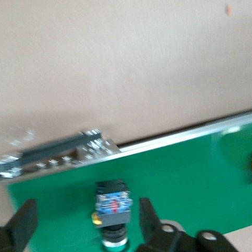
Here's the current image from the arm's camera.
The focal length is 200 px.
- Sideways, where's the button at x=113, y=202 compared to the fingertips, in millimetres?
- Right: 23 millimetres
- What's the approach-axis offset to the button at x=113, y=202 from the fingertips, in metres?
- 0.050 metres
